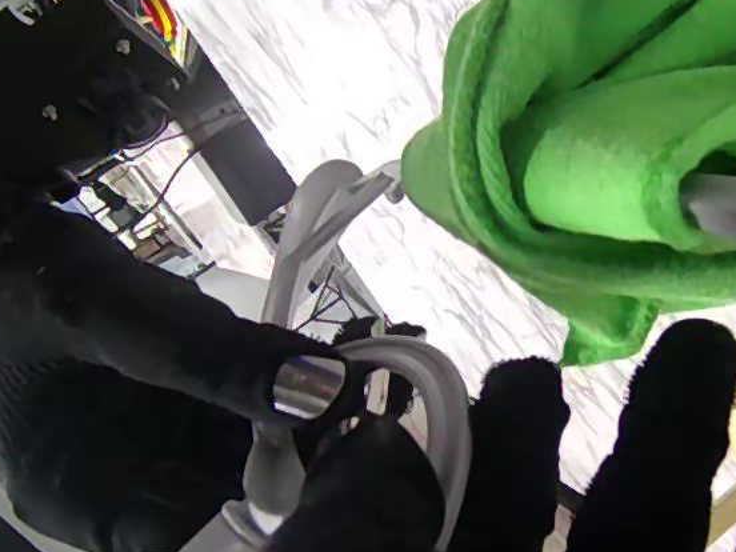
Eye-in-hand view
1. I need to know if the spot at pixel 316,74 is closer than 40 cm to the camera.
Nope.
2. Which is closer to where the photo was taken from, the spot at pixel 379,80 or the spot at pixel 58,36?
spot at pixel 58,36
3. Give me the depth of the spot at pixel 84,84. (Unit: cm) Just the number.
24.1
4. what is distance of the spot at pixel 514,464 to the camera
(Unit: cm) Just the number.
13.5
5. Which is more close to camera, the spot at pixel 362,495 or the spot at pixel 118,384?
spot at pixel 362,495
